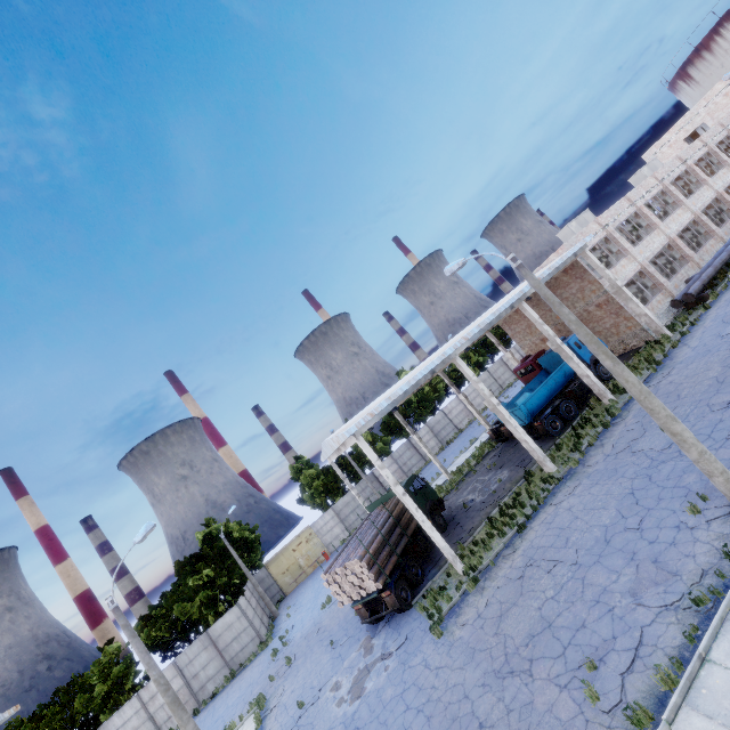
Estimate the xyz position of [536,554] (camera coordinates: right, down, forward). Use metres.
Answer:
(6.54, 7.24, 13.91)

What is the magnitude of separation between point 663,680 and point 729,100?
59.4 m

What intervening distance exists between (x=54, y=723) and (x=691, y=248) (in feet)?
217

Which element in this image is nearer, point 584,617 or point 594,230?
point 584,617

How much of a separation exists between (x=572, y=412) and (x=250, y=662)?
29.3 m

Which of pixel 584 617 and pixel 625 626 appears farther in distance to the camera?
pixel 584 617

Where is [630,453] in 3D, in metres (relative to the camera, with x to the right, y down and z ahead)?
(11.11, 3.70, 15.30)

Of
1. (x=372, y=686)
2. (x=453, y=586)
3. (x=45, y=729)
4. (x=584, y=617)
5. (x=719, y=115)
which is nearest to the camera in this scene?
(x=584, y=617)

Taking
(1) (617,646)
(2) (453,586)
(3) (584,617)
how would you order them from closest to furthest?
(1) (617,646)
(3) (584,617)
(2) (453,586)

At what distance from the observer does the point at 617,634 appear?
29.3 feet

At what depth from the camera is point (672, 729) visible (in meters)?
6.66

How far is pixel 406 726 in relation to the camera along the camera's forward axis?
442 inches

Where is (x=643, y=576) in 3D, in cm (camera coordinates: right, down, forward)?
(739, 561, 967)

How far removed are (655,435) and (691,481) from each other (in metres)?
4.05

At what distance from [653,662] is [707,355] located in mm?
16020

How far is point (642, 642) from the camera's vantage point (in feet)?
27.4

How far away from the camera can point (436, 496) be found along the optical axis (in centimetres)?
2362

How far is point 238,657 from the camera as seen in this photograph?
28.1 metres

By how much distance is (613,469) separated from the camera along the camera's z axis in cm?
1518

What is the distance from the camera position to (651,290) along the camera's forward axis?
107ft

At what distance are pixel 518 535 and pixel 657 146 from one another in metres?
56.7

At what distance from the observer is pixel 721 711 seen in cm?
641

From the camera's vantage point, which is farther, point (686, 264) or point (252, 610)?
point (252, 610)
